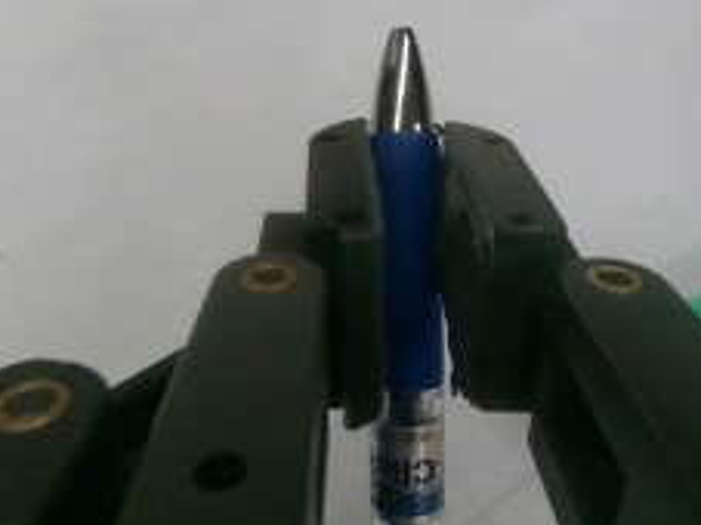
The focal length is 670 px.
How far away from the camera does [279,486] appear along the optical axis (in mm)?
52

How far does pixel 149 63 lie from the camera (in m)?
0.197

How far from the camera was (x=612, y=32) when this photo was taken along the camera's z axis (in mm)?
200

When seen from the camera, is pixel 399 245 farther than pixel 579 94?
No

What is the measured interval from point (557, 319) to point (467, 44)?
0.143 m

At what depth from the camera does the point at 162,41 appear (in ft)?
0.652

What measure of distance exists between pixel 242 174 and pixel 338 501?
0.090 m

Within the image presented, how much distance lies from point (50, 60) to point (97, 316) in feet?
0.262

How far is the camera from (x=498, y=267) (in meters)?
0.077

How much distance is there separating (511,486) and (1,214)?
0.152 m

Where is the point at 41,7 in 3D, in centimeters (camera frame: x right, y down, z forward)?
(-9.4, -7.7, 20.2)

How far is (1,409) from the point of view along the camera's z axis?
0.201 ft

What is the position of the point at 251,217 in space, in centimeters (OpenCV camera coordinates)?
(-2.7, -1.2, 18.4)

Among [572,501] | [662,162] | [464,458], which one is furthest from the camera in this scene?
[662,162]

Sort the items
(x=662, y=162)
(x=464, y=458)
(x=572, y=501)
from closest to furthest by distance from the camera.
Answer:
(x=572, y=501) → (x=464, y=458) → (x=662, y=162)

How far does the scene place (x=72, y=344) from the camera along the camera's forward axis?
0.174m

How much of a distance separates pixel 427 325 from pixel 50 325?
119 mm

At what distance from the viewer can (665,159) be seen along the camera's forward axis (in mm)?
189

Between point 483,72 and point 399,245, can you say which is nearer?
point 399,245

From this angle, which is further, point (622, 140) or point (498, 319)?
point (622, 140)

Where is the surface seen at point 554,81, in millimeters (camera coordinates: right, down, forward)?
(60, -53, 195)

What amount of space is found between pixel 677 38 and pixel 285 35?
0.119 meters

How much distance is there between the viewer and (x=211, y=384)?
61 mm
